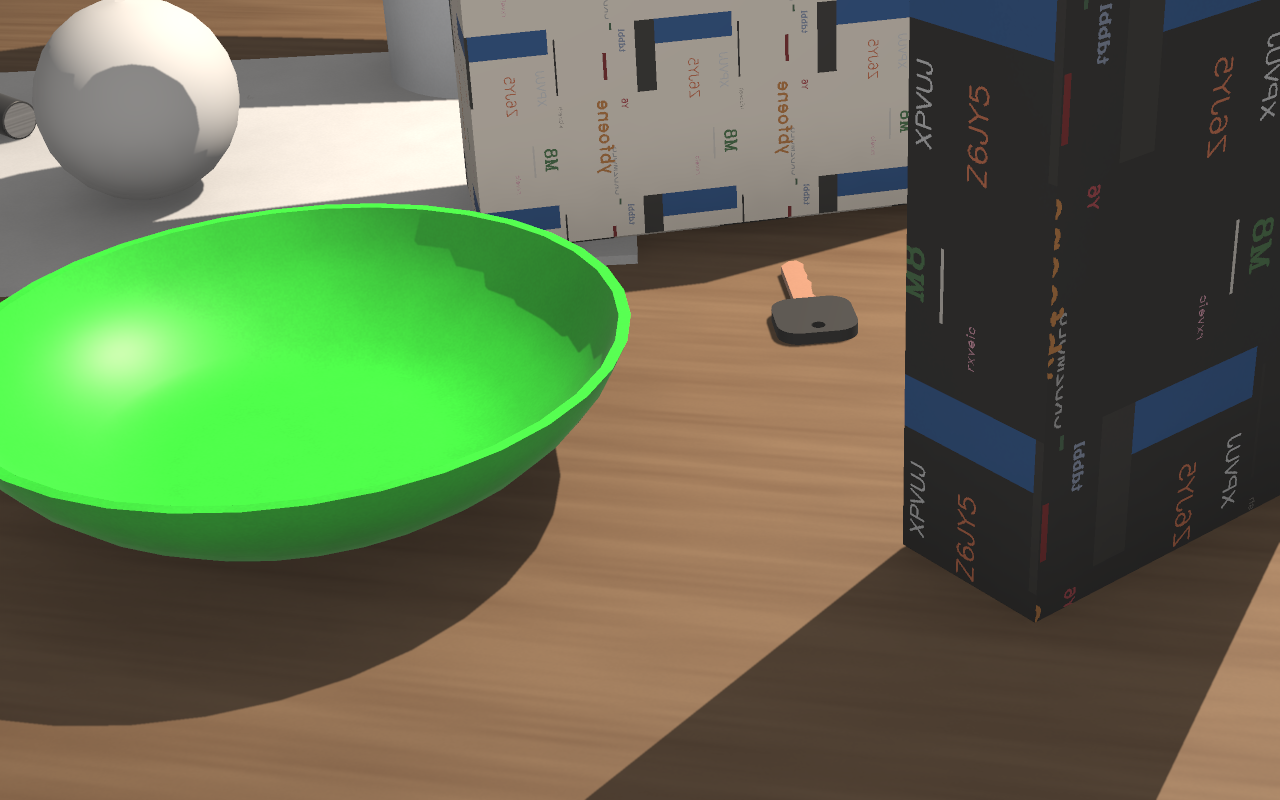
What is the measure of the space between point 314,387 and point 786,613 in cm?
16.4

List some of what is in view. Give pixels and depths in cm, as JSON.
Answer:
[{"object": "key", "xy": [811, 312], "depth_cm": 56.6}, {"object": "ball", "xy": [136, 98], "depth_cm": 62.8}]

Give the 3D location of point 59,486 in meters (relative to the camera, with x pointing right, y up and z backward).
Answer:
(-0.140, -0.021, -0.480)

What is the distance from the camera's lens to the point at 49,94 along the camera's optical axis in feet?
2.084

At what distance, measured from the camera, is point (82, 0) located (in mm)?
899

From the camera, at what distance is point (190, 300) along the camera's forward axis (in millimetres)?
552

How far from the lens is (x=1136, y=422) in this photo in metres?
0.426

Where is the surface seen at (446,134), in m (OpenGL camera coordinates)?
(-0.069, 0.095, -0.712)

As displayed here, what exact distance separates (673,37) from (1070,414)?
22.8cm

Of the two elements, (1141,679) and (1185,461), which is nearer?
(1141,679)

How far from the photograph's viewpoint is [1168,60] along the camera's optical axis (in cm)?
38.9

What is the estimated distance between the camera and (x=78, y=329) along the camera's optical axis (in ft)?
1.741

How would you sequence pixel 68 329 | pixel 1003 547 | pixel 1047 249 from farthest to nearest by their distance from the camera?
pixel 68 329
pixel 1003 547
pixel 1047 249

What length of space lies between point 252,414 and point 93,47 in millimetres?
169

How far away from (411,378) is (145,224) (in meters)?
0.158

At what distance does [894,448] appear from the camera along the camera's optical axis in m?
0.502

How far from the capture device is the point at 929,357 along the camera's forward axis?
431mm

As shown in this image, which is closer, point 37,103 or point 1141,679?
point 1141,679
